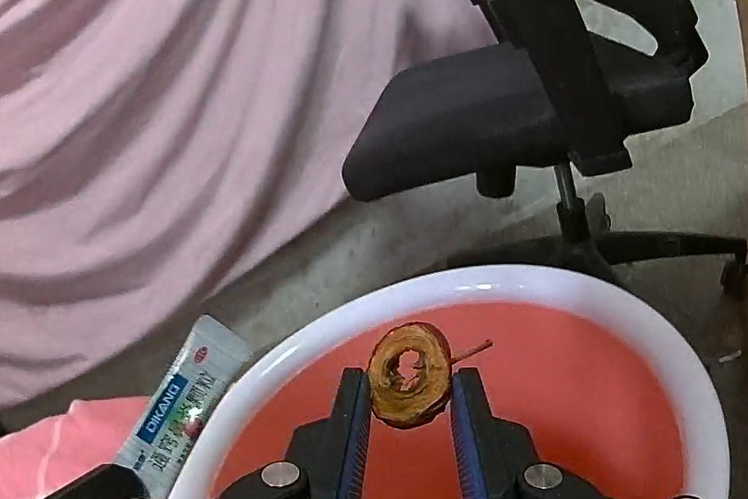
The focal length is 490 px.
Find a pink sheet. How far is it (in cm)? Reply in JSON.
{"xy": [89, 84], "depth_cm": 77.0}
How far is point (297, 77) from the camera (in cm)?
88.6
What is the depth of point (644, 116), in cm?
43.3
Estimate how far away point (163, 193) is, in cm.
89.7
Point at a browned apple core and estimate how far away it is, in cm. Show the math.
Position in the image: (407, 382)
Opposite edges: (396, 427), (423, 321)
Size in the image = sqrt((423 - 396)^2 + (427 - 321)^2) = 109 px
Real size: about 2.8 cm
Distance from the camera = focal length * real size / size in the image = 490 * 2.8 / 109 = 12.6 cm
